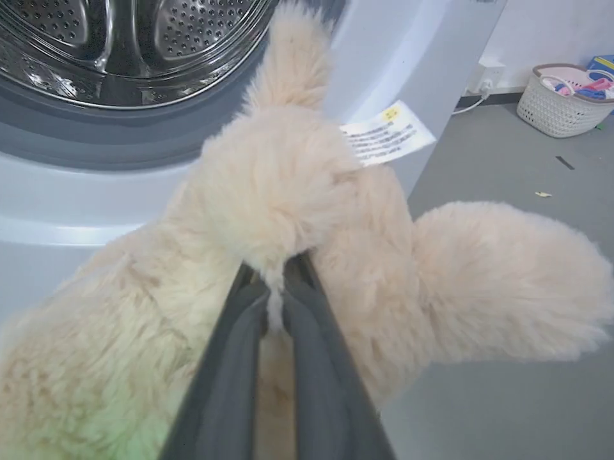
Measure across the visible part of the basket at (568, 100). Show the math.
Actual span ≈ 27.9 cm
Endpoints: (529, 83), (606, 116)
Span in pixels = sqrt((606 - 529)^2 + (116 - 83)^2) = 84 px
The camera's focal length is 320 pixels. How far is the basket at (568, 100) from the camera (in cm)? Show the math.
Distance = focal length * actual span / span in pixels = 320 * 27.9 / 84 = 106.3 cm
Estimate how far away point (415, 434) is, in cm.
45.9
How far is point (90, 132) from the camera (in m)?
0.275
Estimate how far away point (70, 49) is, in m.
0.295
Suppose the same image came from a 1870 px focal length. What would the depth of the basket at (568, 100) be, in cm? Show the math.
Distance = focal length * actual span / span in pixels = 1870 * 27.9 / 84 = 621.1 cm
